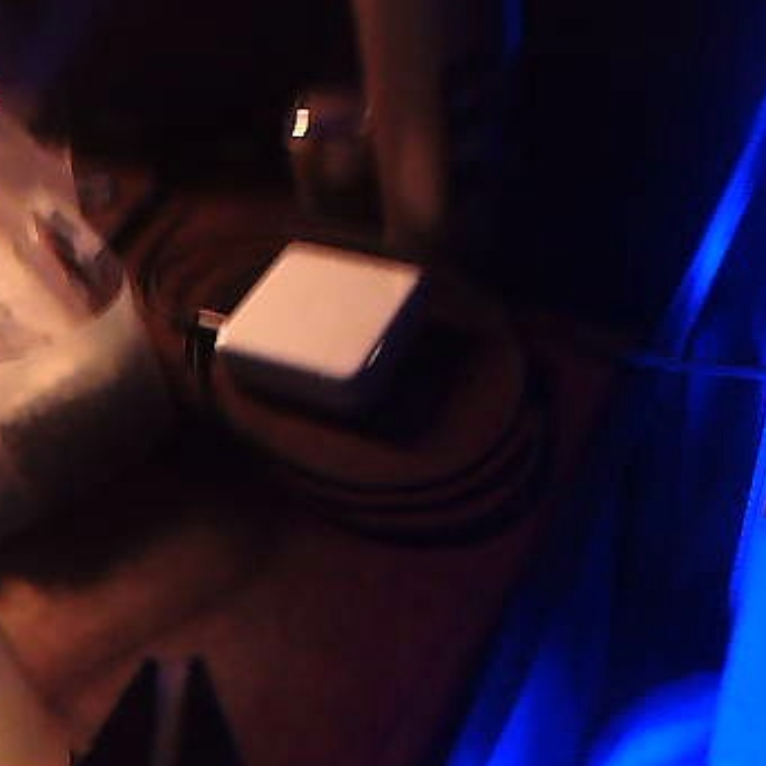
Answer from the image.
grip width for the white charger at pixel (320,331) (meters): 0.085
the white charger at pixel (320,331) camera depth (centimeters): 47.1
